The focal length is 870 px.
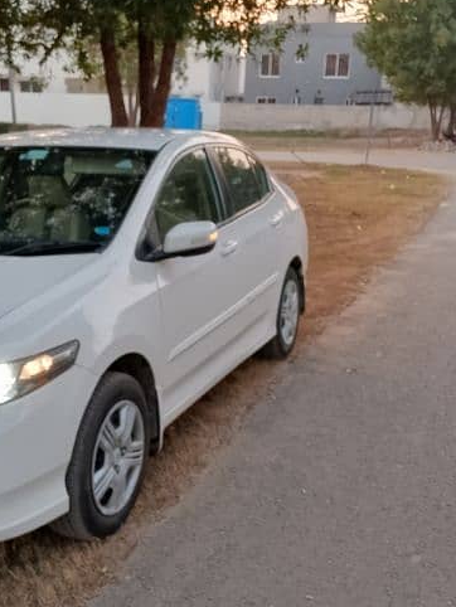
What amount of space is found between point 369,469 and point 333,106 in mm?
49591

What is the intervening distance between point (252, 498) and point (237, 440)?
0.68 metres

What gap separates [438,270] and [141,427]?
6592mm

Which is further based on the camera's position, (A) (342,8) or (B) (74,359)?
(A) (342,8)

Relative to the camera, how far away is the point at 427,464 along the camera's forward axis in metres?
4.48

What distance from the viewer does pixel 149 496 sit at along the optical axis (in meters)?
4.00

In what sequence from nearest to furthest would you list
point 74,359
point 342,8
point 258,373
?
1. point 74,359
2. point 258,373
3. point 342,8

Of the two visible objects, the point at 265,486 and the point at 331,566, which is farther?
the point at 265,486

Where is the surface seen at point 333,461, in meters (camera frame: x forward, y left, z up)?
(4.47, -0.54, -0.81)

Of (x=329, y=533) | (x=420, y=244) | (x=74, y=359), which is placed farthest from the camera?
(x=420, y=244)

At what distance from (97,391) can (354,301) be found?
5038mm

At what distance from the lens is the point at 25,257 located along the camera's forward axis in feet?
12.2

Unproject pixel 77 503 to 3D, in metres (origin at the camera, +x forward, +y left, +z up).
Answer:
(3.27, 0.57, -0.76)

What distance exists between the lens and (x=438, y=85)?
38.1 m

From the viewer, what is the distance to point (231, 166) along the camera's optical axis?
5280 millimetres

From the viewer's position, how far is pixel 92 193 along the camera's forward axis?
4227 millimetres

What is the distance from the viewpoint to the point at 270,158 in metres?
28.7

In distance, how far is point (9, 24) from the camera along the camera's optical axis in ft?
28.4

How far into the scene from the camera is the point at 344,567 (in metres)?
3.48

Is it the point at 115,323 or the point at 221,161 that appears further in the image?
the point at 221,161

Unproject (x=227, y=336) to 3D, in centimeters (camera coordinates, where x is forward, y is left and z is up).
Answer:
(474, 0, -18)

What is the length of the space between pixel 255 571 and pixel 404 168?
76.6 feet

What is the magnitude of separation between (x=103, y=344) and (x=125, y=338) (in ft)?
0.55
